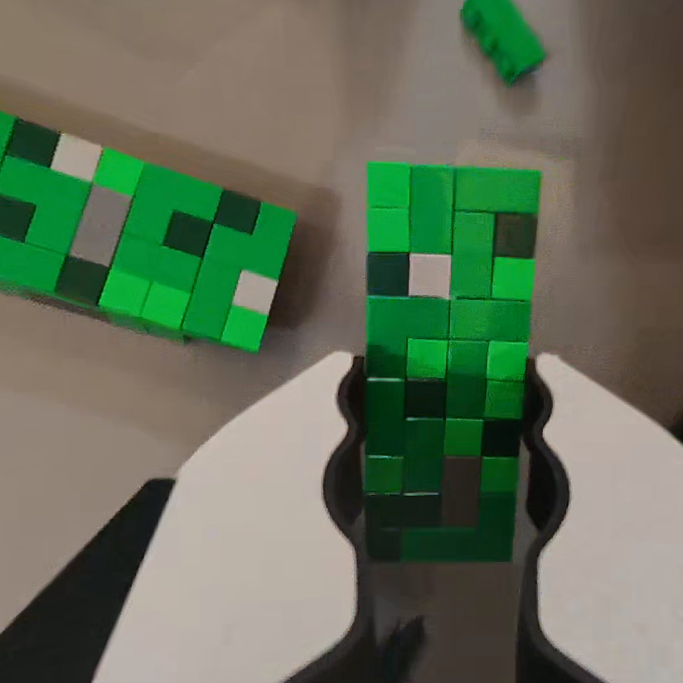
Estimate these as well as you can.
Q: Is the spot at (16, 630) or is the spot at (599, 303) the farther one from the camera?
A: the spot at (599, 303)
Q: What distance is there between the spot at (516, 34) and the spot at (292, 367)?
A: 10.8 cm
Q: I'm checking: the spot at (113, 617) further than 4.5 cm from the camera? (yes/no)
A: yes
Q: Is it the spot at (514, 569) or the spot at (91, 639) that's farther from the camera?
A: the spot at (514, 569)
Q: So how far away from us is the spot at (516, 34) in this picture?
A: 18.4 cm
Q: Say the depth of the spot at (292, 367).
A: 16.6 cm
